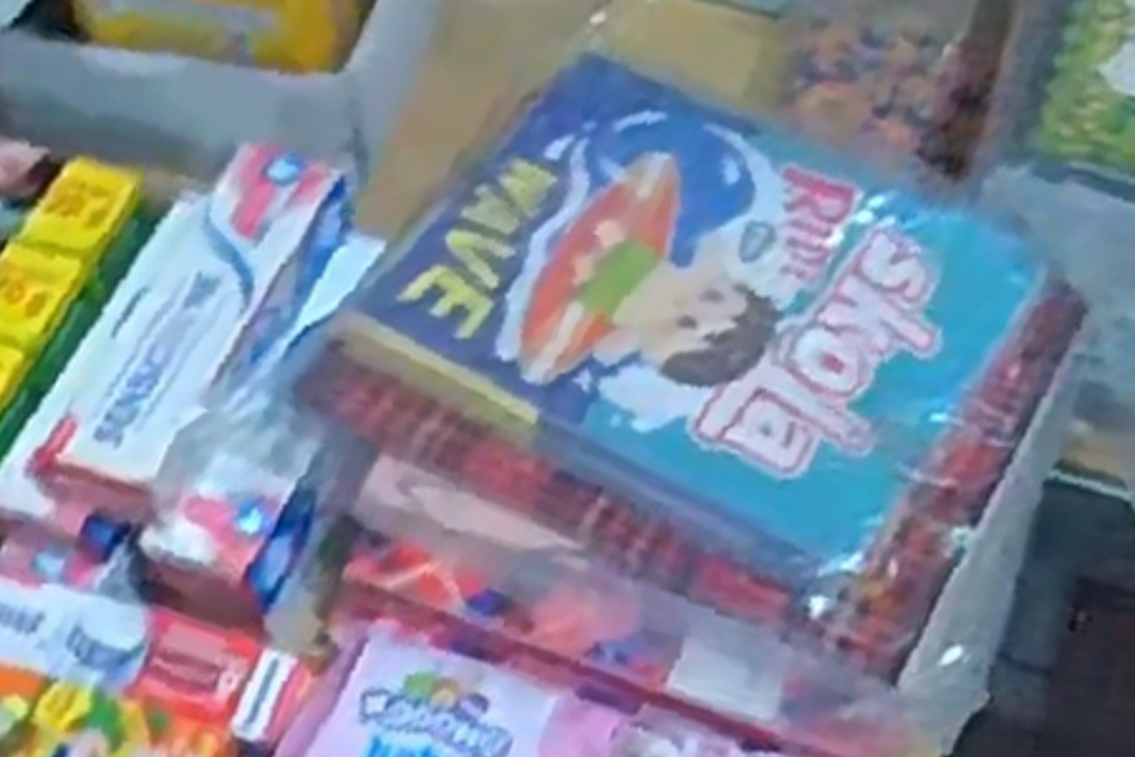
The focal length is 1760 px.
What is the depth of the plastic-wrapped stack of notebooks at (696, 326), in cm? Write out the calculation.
Endpoints: (433, 205), (994, 488)
Real size ~ 23.6 cm
Size in the image = sqrt((994 - 433)**2 + (488 - 205)**2) = 628 px
Distance from the camera = focal length * real size / size in the image = 1760 * 23.6 / 628 = 66.1 cm
